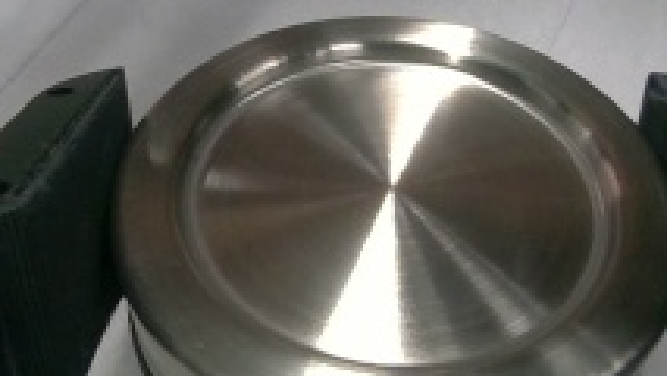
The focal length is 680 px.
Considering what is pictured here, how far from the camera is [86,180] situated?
0.083m

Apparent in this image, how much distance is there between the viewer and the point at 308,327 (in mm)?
74

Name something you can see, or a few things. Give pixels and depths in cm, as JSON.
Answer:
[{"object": "steel lid", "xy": [389, 258], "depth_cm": 7.8}]

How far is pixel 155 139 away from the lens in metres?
0.088

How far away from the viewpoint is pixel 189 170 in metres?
0.085

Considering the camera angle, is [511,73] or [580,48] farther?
[580,48]

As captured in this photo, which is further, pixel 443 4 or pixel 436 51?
pixel 443 4

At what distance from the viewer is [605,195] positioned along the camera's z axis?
0.274ft

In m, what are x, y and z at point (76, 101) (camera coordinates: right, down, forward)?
(-0.034, -0.011, 0.089)

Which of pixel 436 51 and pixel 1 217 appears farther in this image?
pixel 436 51

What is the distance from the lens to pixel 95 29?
140mm

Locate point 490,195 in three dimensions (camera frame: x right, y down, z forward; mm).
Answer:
(19, 1, 83)

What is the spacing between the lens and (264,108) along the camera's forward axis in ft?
0.299

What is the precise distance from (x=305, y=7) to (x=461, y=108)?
0.211 feet

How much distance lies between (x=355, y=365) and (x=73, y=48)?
0.098 meters

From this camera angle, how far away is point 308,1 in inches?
5.72

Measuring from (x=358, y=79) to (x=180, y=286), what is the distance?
0.038 m
